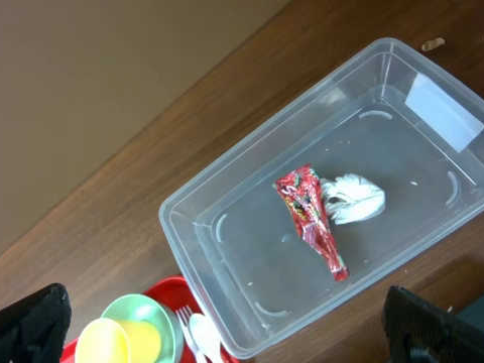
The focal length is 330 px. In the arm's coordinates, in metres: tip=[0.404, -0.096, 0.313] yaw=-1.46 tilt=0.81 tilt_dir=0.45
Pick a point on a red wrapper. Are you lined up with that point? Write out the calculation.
Red wrapper: pixel (312, 218)
Spot straight below the gripper: (317, 293)
Gap right in the picture ≈ 0.003 m
Gap up in the picture ≈ 0.082 m
Picture right, in the arm's axes = (cos(yaw), sin(yaw)) = (cos(-1.46), sin(-1.46)) = (0.111, -0.994)
Picture up, in the arm's axes = (-sin(yaw), cos(yaw)) = (0.994, 0.111)
Move = gap right * picture right + gap up * picture up = 0.003 * (0.111, -0.994) + 0.082 * (0.994, 0.111) = (0.082, 0.006) m
Target = tip + move = (0.404, -0.096) + (0.082, 0.006) = (0.486, -0.090) m
Distance to move = sqrt(0.082^2 + 0.006^2) = 0.082 m
Lined up (within 0.02 m)? 0.082 >= 0.02, so no
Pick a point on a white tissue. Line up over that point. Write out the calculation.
White tissue: pixel (356, 197)
Spot straight below the gripper: (317, 293)
Gap right in the picture ≈ 0.053 m
Gap up in the picture ≈ 0.104 m
Picture right, in the arm's axes = (cos(yaw), sin(yaw)) = (cos(-1.46), sin(-1.46)) = (0.111, -0.994)
Picture up, in the arm's axes = (-sin(yaw), cos(yaw)) = (0.994, 0.111)
Move = gap right * picture right + gap up * picture up = 0.053 * (0.111, -0.994) + 0.104 * (0.994, 0.111) = (0.109, -0.041) m
Target = tip + move = (0.404, -0.096) + (0.109, -0.041) = (0.513, -0.137) m
Distance to move = sqrt(0.109^2 + (-0.041)^2) = 0.116 m
Already lined up (within 0.02 m)? 0.116 >= 0.02, so no
